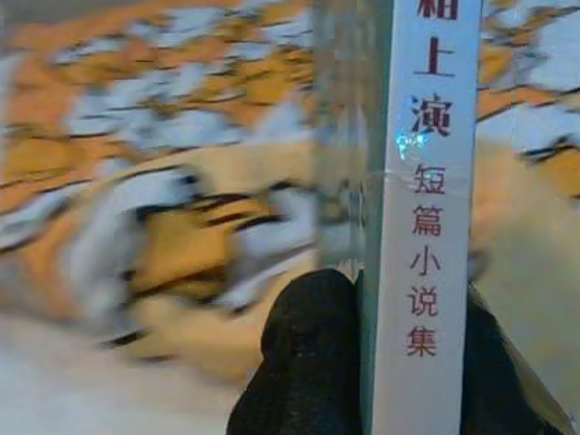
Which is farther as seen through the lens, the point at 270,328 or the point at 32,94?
the point at 32,94

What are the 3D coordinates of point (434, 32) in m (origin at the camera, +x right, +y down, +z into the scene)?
(0.016, -0.020, 0.062)

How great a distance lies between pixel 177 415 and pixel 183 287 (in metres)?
0.073

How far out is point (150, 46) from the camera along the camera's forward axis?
2.945ft

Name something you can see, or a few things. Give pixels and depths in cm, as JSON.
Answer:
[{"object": "book", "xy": [426, 203], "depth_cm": 6.0}]

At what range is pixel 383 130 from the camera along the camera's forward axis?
0.204 ft

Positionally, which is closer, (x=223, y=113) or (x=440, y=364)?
(x=440, y=364)

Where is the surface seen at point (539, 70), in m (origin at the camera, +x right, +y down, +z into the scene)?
(0.246, -0.145, 0.547)

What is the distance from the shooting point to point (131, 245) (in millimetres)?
325

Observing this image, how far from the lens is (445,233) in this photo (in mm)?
59

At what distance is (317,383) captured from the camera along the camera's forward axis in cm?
6.5

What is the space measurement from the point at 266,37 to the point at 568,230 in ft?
2.012

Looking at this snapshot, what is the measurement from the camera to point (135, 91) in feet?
2.458

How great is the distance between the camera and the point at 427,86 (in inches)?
2.42

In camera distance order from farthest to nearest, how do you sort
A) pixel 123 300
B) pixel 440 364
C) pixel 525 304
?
1. pixel 123 300
2. pixel 525 304
3. pixel 440 364

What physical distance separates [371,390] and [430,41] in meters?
0.038

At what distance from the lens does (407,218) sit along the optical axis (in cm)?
5.9

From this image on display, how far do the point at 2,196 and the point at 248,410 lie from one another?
58.9 cm
